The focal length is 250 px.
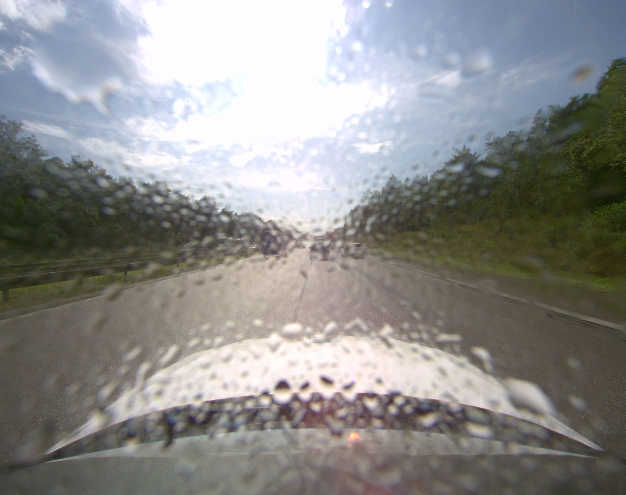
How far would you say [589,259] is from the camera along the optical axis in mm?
10830

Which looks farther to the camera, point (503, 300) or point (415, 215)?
point (415, 215)

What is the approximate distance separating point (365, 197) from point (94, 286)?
2587 inches

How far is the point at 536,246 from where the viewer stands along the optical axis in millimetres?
14100

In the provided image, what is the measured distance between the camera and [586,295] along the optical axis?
665 cm

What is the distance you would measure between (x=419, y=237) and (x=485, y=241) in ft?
50.1

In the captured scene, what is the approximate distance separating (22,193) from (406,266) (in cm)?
5274

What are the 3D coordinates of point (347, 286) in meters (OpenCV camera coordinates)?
(1.19, 1.30, 8.51)

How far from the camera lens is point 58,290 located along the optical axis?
789cm

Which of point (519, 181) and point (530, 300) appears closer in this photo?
point (530, 300)

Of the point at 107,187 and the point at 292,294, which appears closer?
the point at 292,294

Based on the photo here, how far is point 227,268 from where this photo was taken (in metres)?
15.5

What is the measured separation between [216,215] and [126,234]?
30947 mm

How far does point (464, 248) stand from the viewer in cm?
2037

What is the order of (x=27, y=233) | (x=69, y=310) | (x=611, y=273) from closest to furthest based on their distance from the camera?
(x=69, y=310) < (x=611, y=273) < (x=27, y=233)

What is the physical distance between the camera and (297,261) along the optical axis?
19.5m

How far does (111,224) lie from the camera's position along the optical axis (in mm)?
43895

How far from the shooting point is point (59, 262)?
27.4 m

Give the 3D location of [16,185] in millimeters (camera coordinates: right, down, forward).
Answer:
(-36925, -7625, 31144)

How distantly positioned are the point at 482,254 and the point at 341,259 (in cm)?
1033

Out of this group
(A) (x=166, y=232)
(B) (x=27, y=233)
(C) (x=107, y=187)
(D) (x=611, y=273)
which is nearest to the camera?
(D) (x=611, y=273)

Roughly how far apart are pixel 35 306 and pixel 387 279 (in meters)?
10.8

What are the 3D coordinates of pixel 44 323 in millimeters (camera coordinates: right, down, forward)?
(-5250, 1462, 4958)
